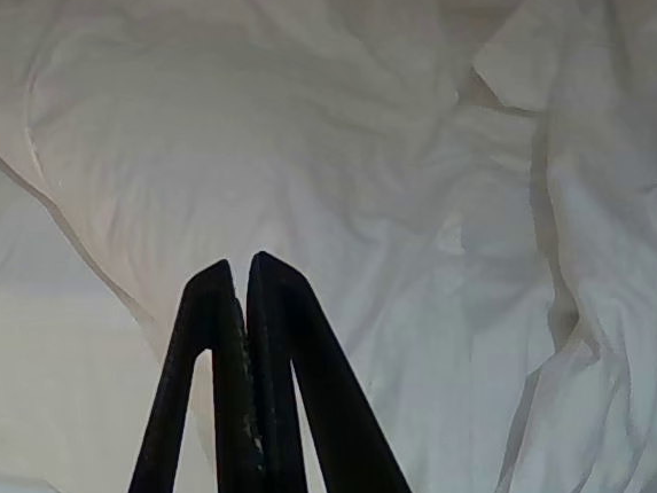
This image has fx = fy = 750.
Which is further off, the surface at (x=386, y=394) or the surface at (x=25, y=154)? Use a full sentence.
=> Checking the surface at (x=386, y=394) against the surface at (x=25, y=154), the farther from the camera turns out to be the surface at (x=25, y=154).
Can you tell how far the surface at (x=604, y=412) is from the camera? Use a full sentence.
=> The distance between the lens and the surface at (x=604, y=412) is 15.1 inches.
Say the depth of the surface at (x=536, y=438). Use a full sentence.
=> The surface at (x=536, y=438) appears at a camera distance of 14.9 inches.
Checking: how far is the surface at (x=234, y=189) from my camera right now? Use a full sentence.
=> The picture puts the surface at (x=234, y=189) at a depth of 16.3 inches.
